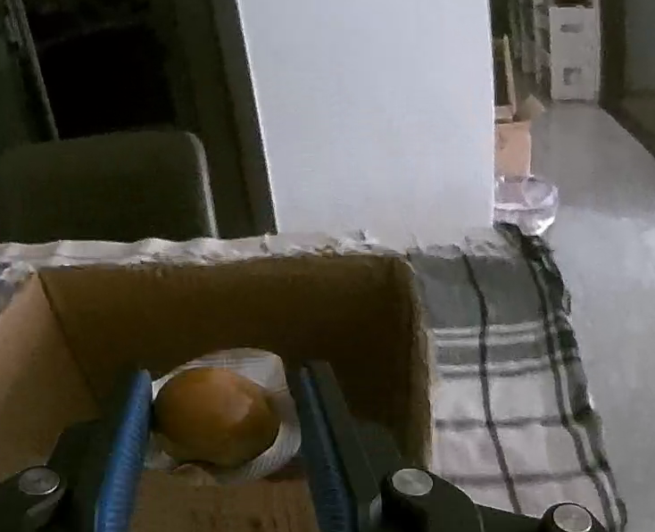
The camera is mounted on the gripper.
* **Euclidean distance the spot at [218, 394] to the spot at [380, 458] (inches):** 1.5
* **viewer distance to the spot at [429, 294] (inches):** 20.3
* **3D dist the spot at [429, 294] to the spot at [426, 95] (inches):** 35.3
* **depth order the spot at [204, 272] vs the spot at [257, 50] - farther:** spot at [257, 50]
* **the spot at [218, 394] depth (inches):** 4.4
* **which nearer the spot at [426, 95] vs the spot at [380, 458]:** spot at [380, 458]
